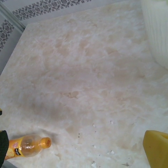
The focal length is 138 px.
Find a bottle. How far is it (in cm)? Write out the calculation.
Position in the image: (27, 146)
Edges: (26, 135), (29, 156)
Size in pixels = sqrt((29 - 26)**2 + (156 - 135)**2) = 21 px
True size ~ 6.1 cm
Distance = focal length * true size / size in pixels = 138 * 6.1 / 21 = 40.1 cm
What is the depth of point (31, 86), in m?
0.595
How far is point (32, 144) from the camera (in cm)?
40.5
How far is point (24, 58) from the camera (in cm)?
71.7
